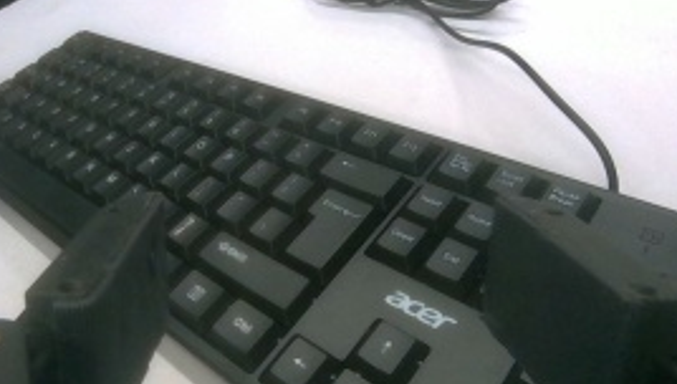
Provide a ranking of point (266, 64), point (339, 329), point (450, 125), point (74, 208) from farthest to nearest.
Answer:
1. point (266, 64)
2. point (450, 125)
3. point (74, 208)
4. point (339, 329)

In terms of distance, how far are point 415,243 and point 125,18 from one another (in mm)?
344

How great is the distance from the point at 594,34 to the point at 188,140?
0.715ft

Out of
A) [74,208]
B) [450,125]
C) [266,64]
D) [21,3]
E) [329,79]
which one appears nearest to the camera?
[74,208]

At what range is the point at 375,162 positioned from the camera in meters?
0.23

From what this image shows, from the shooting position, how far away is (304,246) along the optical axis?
0.652 feet

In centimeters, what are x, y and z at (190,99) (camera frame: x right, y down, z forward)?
(-7.8, -4.8, 28.1)

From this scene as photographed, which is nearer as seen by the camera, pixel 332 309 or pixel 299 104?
pixel 332 309

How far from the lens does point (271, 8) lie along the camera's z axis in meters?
0.39

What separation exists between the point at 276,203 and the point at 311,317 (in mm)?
55

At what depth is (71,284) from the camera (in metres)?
0.07

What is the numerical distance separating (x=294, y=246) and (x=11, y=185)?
16.2 cm

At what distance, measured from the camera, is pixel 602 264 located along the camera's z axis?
0.229 ft

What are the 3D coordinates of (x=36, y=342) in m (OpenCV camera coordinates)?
(-0.038, 0.019, 0.065)

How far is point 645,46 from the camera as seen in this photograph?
0.29 metres

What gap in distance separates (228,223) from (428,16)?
20.3 cm

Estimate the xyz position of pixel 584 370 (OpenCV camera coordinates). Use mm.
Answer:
(29, 21, 68)

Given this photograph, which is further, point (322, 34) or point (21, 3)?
point (21, 3)

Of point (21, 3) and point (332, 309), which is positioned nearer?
point (332, 309)

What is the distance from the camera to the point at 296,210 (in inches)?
8.39

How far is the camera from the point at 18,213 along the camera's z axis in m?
0.25

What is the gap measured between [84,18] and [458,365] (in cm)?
42.1

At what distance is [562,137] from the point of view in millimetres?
251
